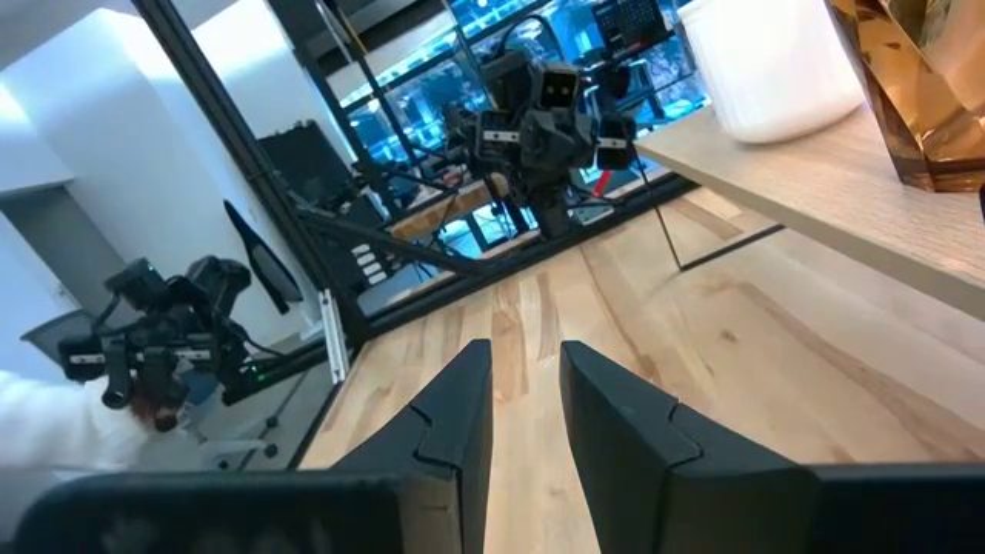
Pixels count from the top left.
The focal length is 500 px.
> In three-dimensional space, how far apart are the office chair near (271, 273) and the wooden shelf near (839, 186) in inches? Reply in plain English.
About 177.5 inches, straight-line.
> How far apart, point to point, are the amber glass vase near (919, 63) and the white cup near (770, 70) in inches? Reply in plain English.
It comes to 3.9 inches.
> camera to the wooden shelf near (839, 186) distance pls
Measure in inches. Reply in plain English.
That's 8.2 inches.
